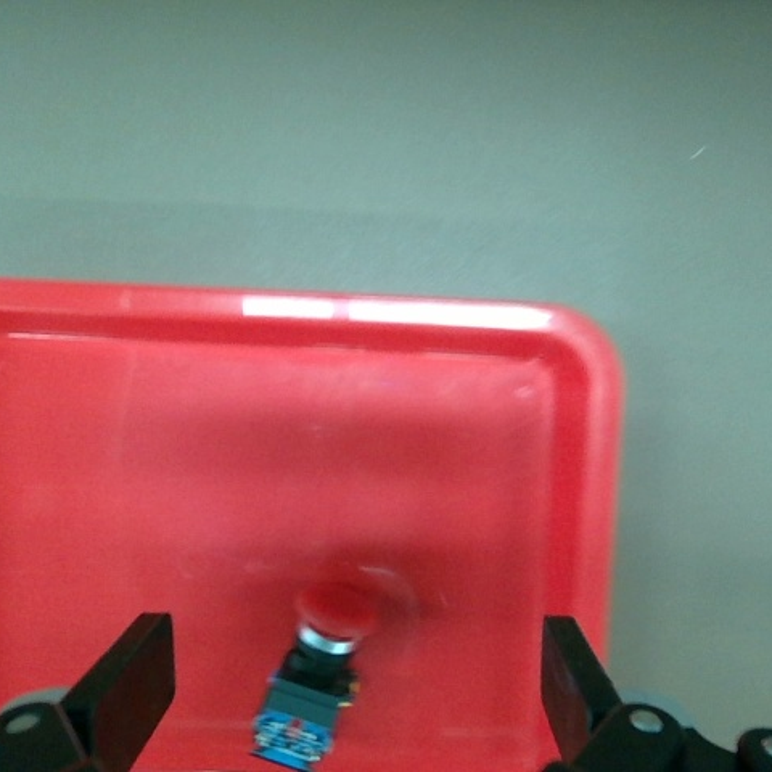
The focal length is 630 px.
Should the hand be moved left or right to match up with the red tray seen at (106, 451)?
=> Left.
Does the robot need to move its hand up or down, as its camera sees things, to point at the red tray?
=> Up.
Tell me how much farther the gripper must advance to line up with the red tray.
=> 13.9 cm.
